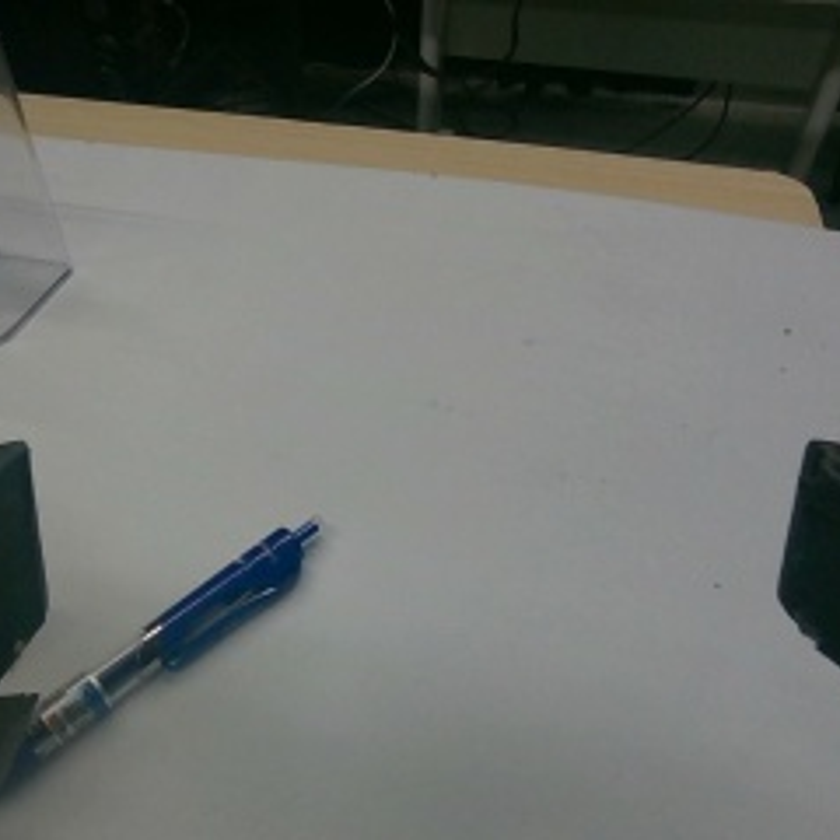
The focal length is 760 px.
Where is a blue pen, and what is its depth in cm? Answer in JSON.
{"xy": [253, 582], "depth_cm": 21.4}
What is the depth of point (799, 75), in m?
1.374
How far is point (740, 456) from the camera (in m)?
0.250
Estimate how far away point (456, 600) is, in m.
0.215
